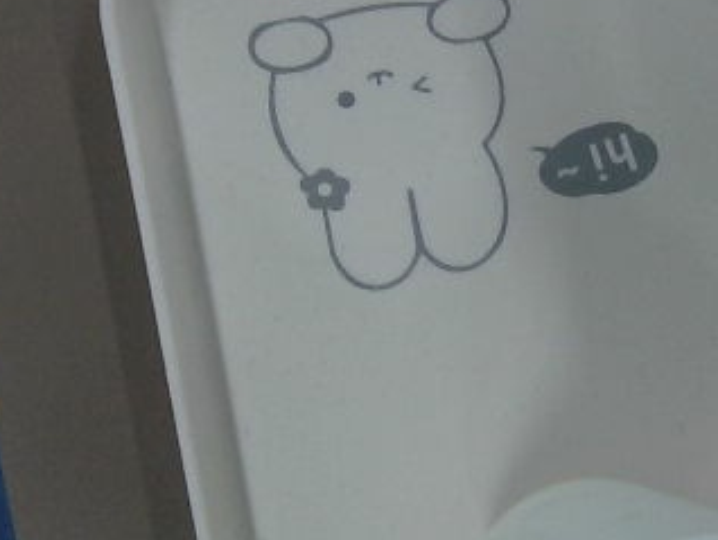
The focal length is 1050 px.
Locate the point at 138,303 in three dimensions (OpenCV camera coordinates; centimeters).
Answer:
(-4.9, 0.7, 23.6)

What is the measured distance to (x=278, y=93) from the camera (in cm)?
23.6

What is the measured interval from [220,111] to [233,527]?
92 millimetres

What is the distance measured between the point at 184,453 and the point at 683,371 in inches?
4.56

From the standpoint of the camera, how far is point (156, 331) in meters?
0.237

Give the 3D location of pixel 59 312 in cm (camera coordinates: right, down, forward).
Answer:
(-6.6, 0.9, 23.5)

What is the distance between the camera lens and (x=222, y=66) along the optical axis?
23.5cm

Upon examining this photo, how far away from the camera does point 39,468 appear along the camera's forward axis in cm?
23.5

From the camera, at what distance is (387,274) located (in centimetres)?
23.9

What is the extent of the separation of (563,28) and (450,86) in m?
0.030

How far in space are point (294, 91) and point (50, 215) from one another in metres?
0.060

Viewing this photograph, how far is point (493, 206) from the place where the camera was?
241 millimetres

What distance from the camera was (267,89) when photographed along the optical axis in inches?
9.29

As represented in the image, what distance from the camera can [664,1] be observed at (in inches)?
9.55

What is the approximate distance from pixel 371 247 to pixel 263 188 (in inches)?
1.09

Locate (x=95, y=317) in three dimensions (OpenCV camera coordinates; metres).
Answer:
(-0.058, 0.010, 0.236)

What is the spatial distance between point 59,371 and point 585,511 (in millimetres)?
118

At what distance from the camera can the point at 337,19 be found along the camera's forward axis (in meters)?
0.237
